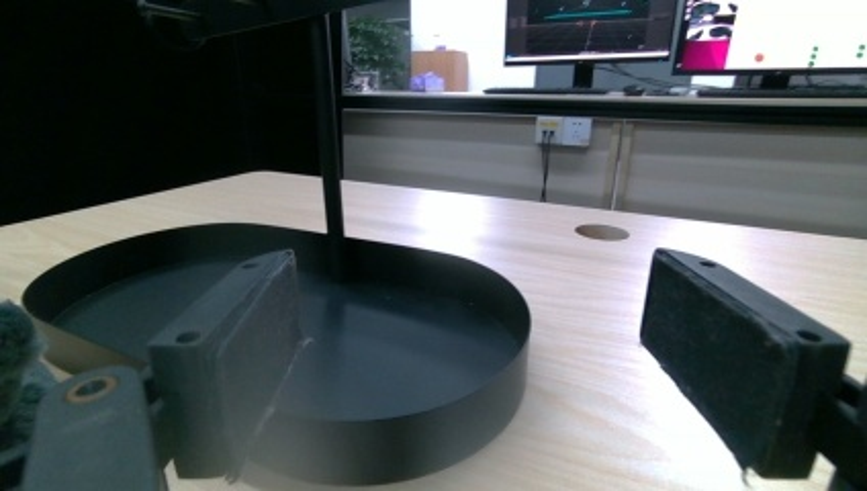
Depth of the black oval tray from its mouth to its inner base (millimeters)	27
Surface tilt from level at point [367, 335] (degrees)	1
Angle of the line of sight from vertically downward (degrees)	70
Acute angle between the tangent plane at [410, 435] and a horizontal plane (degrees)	88
